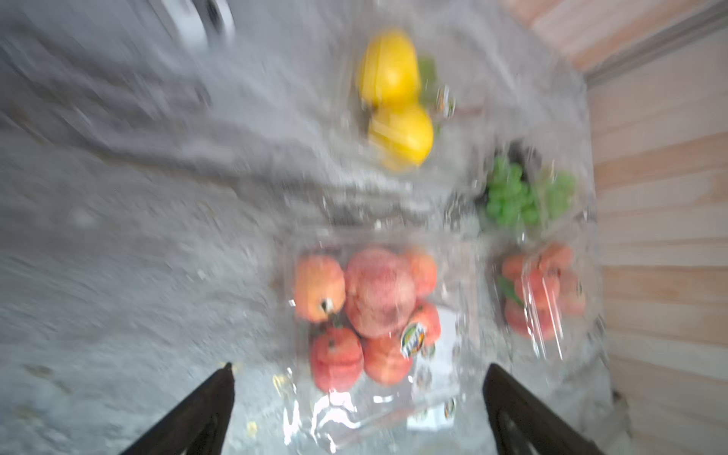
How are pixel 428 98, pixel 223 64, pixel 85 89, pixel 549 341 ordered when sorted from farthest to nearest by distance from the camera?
pixel 549 341, pixel 428 98, pixel 223 64, pixel 85 89

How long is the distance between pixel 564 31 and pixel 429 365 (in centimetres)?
68.1

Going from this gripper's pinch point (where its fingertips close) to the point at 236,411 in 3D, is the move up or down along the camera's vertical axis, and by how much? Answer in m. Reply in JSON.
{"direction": "down", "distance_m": 0.072}

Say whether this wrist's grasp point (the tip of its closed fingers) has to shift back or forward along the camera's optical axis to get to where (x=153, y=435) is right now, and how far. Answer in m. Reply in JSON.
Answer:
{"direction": "back", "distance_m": 0.030}

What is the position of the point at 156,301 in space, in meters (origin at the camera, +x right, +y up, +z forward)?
(-0.133, -0.043, 0.168)

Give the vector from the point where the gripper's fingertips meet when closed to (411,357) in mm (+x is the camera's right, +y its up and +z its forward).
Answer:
(44, -46, 114)

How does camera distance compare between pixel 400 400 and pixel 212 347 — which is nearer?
pixel 212 347

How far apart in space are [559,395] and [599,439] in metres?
0.187

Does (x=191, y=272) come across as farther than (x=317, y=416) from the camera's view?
No

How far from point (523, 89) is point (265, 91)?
44.0cm

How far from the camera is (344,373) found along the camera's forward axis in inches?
7.58

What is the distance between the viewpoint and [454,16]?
35.6 cm

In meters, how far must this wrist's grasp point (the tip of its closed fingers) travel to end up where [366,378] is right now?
0.167

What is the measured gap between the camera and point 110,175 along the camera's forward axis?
0.162 meters

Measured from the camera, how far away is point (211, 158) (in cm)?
19.2

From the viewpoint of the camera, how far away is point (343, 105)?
253mm

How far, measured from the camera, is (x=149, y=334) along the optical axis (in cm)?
16.5

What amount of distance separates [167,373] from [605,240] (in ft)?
2.796

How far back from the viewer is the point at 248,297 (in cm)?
19.6

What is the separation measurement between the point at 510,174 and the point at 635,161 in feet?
1.728

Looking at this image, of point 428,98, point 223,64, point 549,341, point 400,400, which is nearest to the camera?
point 223,64

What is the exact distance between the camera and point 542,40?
0.491 metres

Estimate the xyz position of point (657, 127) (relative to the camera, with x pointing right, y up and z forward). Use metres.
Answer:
(0.648, 0.214, 0.550)

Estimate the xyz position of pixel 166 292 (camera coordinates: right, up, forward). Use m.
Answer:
(-0.129, -0.037, 0.172)

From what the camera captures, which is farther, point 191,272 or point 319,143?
point 319,143

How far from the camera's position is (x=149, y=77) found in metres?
0.176

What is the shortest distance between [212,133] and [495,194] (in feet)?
1.014
